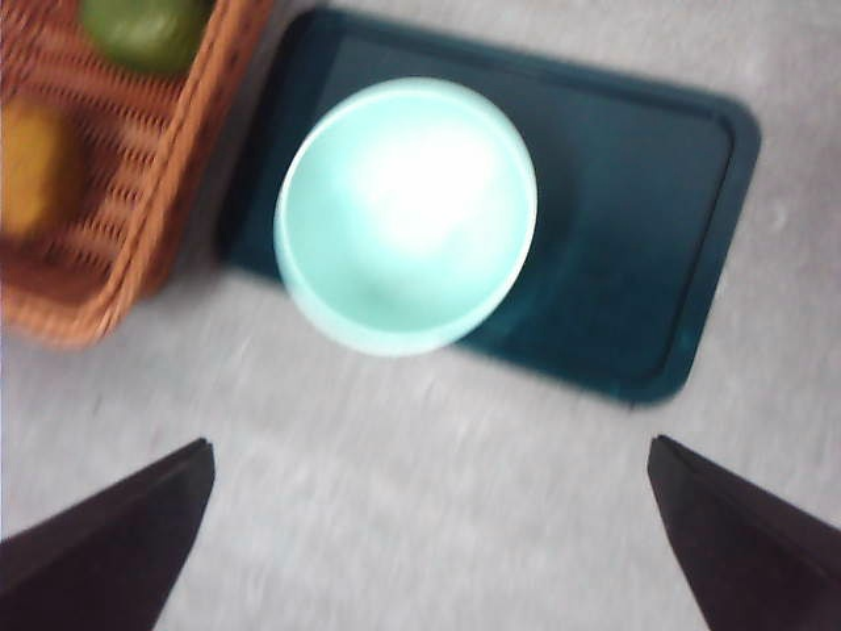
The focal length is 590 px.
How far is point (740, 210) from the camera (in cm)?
29.5
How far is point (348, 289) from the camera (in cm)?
29.2
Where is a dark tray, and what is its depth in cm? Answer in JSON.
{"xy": [644, 163], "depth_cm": 30.6}
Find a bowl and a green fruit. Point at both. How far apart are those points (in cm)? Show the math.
Bowl: pixel (408, 203), depth ≈ 31.6 cm
Green fruit: pixel (147, 36), depth ≈ 30.9 cm
Difference in the image plane ≈ 15.9 cm
Depth difference = 31.6 - 30.9 = 0.7 cm
Total distance = √(difference in the image plane² + depth difference²) = √(15.9² + 0.7²) = 15.9 cm
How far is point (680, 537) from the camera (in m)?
0.109
